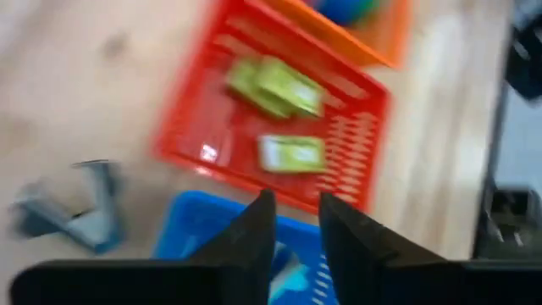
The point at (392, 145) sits 35cm from the camera.
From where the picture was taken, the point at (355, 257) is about 7cm away.
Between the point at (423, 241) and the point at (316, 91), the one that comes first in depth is the point at (316, 91).
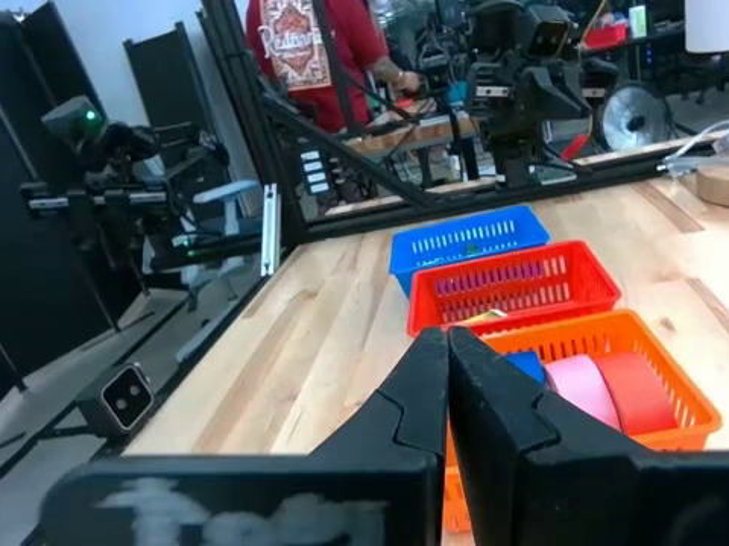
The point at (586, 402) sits 24cm from the camera.
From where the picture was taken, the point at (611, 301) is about 33cm away.
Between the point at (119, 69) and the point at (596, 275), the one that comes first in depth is the point at (596, 275).
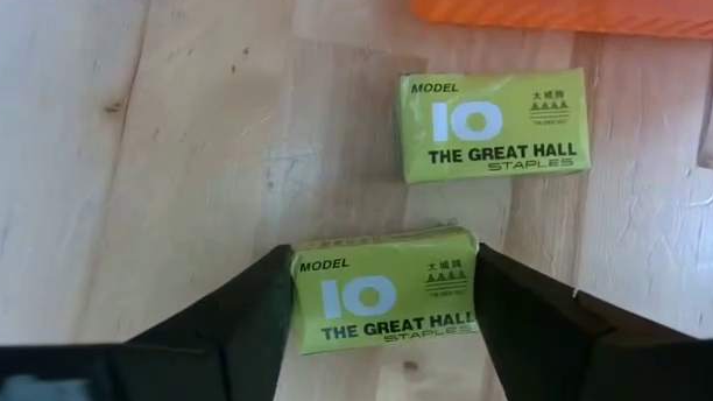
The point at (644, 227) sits 12cm from the camera.
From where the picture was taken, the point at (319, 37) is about 12cm away.
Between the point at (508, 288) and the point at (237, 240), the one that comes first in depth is the point at (508, 288).
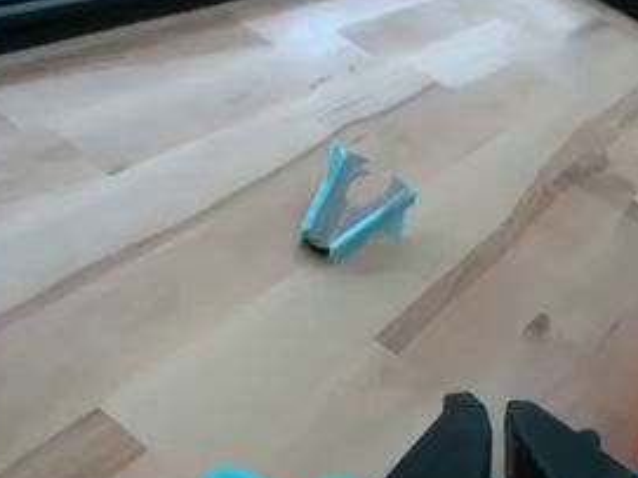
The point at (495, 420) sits 29cm from the camera.
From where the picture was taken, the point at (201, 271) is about 33cm away.
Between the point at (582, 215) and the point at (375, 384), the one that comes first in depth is the point at (375, 384).
